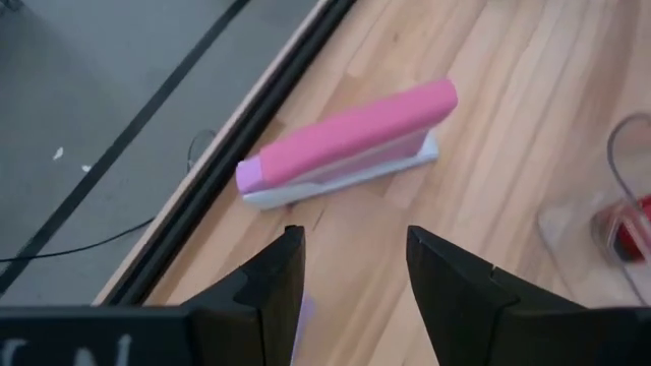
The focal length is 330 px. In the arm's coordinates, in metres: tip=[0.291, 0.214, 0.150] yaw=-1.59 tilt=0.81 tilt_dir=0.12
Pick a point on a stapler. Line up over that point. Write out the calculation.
Stapler: at (346, 142)
Going straight down, the gripper lands at: (372, 300)
Gap right in the picture ≈ -0.011 m
Gap up in the picture ≈ 0.096 m
Picture right, in the arm's axes = (cos(yaw), sin(yaw)) = (cos(-1.59), sin(-1.59)) = (-0.019, -1.000)
Picture up, in the arm's axes = (-sin(yaw), cos(yaw)) = (1.000, -0.019)
Move = gap right × picture right + gap up × picture up = -0.011 × (-0.019, -1.000) + 0.096 × (1.000, -0.019) = (0.096, 0.009) m
Target = tip + move = (0.291, 0.214) + (0.096, 0.009) = (0.387, 0.223) m
Distance to move = √(0.096² + 0.009²) = 0.096 m
Lined up to begin with (within 0.02 m)? 0.096 ≥ 0.02, so no
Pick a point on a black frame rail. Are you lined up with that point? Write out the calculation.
Black frame rail: at (254, 121)
Going straight down, the gripper lands at: (372, 300)
Gap right in the picture ≈ -0.099 m
Gap up in the picture ≈ 0.156 m
Picture right, in the arm's axes = (cos(yaw), sin(yaw)) = (cos(-1.59), sin(-1.59)) = (-0.019, -1.000)
Picture up, in the arm's axes = (-sin(yaw), cos(yaw)) = (1.000, -0.019)
Move = gap right × picture right + gap up × picture up = -0.099 × (-0.019, -1.000) + 0.156 × (1.000, -0.019) = (0.158, 0.096) m
Target = tip + move = (0.291, 0.214) + (0.158, 0.096) = (0.449, 0.310) m
Distance to move = √(0.158² + 0.096²) = 0.185 m
Lined up (within 0.02 m)? 0.185 ≥ 0.02, so no
